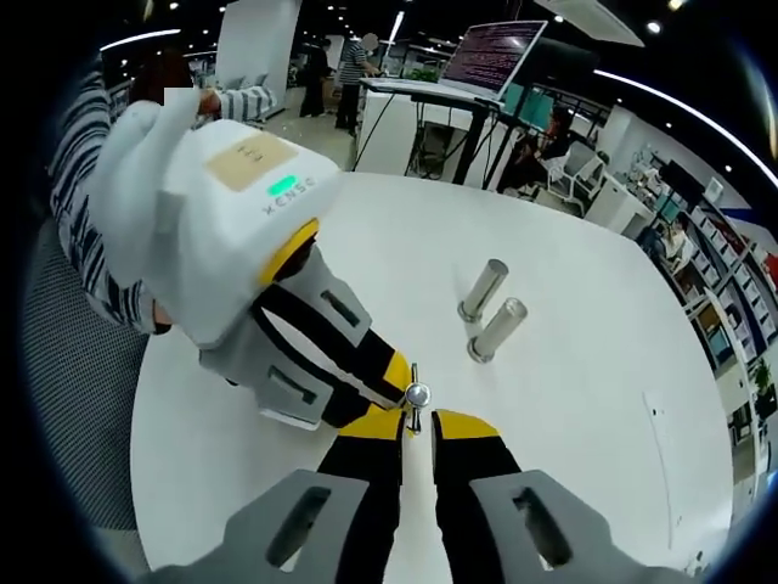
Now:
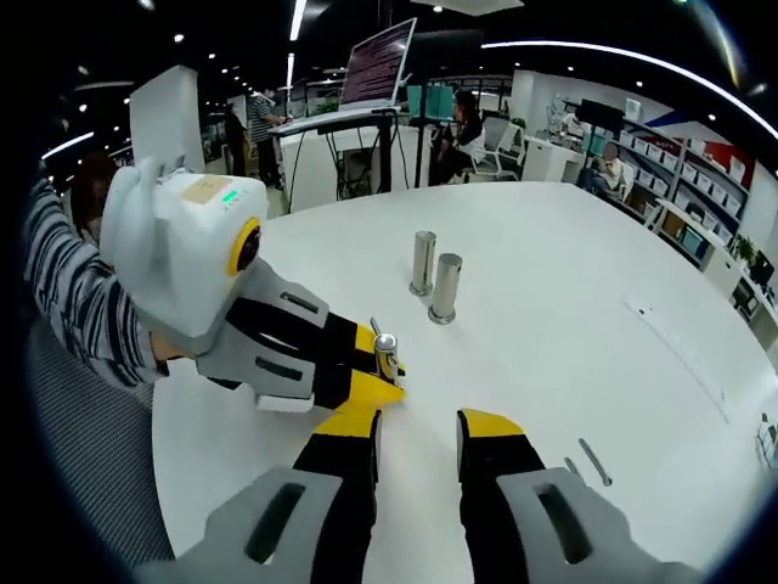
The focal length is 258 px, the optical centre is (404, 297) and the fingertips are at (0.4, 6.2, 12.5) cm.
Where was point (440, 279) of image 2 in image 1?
[497, 322]
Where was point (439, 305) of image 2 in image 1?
[483, 344]
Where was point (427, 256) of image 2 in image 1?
[491, 287]
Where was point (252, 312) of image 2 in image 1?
[282, 307]
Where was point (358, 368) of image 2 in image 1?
[378, 402]
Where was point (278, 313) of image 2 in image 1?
[313, 315]
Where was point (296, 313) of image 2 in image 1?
[332, 321]
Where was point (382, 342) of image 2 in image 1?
[414, 393]
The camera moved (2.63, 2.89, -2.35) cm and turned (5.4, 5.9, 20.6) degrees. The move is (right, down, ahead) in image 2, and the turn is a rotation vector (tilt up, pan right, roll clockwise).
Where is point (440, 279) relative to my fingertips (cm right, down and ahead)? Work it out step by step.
Match in image 1: (497, 322)
Lens distortion: small
Corrected for the turn = (497, 322) rotated by (-5.4, -5.9, -20.6) degrees = (476, 316)
Disparity in y = 316 − 279 = 37 px
Pixels from centre = 316 − 297 = 19 px
Depth = (focal length × move down − pixels from centre × move ahead) ÷ disparity = (258 × 2.89 − 19 × (-2.35)) ÷ 37 = (745.62 − (-44.65)) ÷ 37 = 790.27 ÷ 37 = 21.4 cm
Right of the camera = (x − centre x) × depth ÷ focal length = (440 − 404) × 21.4 ÷ 258 = 3.0 cm
Down from the camera = (y − centre y) × depth ÷ focal length = (279 − 297) × 21.4 ÷ 258 = -1.5 cm
Offset = (right, down, depth) − fingertips = (3.0, -1.5, 21.4) − (0.4, 6.2, 12.5) = (2.6, -7.7, 8.9) cm
Between the fingers? no
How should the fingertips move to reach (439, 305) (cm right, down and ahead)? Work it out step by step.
Match in image 1: (483, 344)
Lens distortion: small
Corrected for the turn = (483, 344) rotated by (-5.4, -5.9, -20.6) degrees = (472, 341)
Disparity in y = 341 − 305 = 36 px
Pixels from centre = 341 − 297 = 44 px
Depth = (focal length × move down − pixels from centre × move ahead) ÷ disparity = (258 × 2.89 − 44 × (-2.35)) ÷ 36 = (745.62 − (-103.4)) ÷ 36 = 849.02 ÷ 36 = 23.6 cm
Right of the camera = (x − centre x) × depth ÷ focal length = (439 − 404) × 23.6 ÷ 258 = 3.2 cm
Down from the camera = (y − centre y) × depth ÷ focal length = (305 − 297) × 23.6 ÷ 258 = 0.7 cm
Offset = (right, down, depth) − fingertips = (3.2, 0.7, 23.6) − (0.4, 6.2, 12.5) = (2.8, -5.5, 11.1) cm
Between the fingers? no
